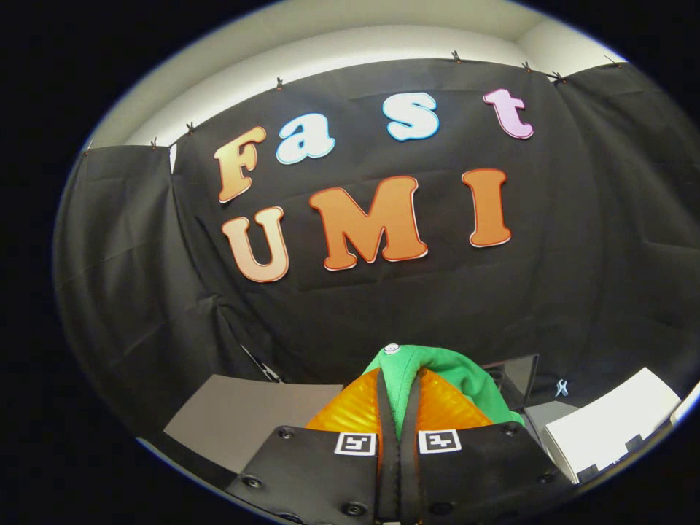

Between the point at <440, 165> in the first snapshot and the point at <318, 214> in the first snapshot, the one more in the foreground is the point at <440, 165> in the first snapshot.
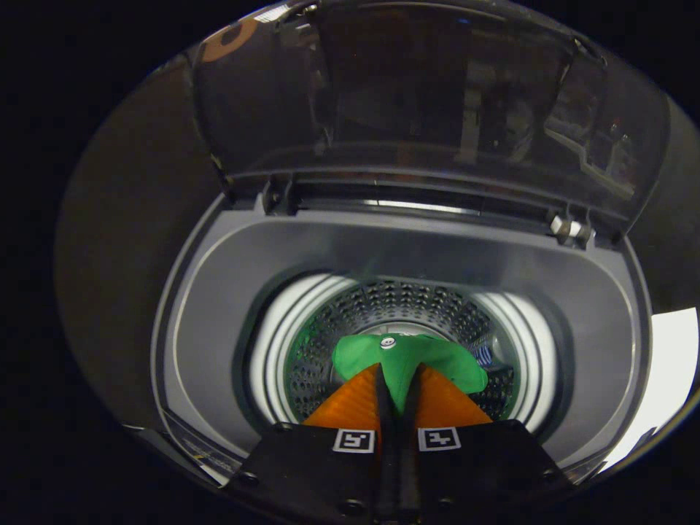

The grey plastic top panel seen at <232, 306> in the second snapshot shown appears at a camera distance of 7 in.
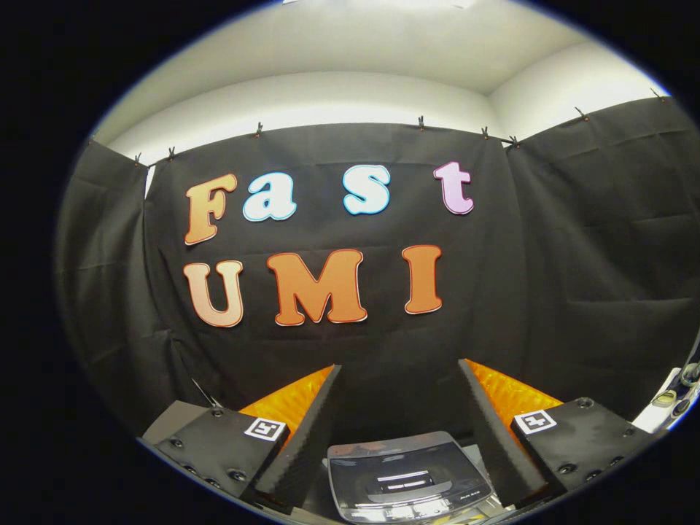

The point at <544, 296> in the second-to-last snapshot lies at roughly 6 in from the camera.
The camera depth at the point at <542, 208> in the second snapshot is 5 in.
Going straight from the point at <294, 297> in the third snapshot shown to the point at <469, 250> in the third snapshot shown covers 31 in.
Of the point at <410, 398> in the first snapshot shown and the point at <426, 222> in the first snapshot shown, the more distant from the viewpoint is the point at <426, 222> in the first snapshot shown.
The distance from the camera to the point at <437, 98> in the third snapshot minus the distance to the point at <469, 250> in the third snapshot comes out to 9 in.
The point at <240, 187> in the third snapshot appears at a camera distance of 39 in.
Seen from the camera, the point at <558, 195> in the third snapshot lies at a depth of 31 in.
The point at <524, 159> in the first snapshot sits 25 in from the camera.
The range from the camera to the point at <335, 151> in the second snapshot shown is 6 in.
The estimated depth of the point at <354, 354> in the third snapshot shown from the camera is 36 in.
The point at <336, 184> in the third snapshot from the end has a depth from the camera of 32 in.
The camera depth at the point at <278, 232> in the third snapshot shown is 38 in.
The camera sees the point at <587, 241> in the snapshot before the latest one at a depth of 4 in.
